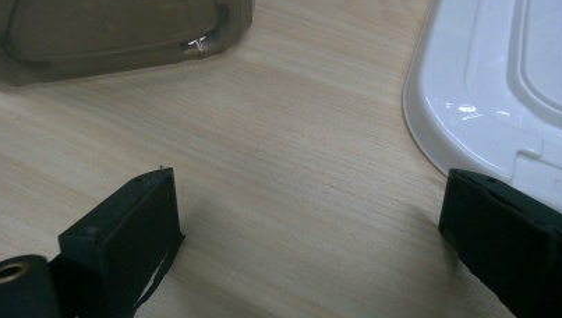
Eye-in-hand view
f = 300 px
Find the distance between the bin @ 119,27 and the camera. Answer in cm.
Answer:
14.5
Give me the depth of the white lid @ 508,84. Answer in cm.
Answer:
11.9
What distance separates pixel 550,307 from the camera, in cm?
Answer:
5.8
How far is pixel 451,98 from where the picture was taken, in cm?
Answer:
11.2
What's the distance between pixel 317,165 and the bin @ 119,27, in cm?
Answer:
11.7
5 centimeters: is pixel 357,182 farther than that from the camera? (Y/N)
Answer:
Y
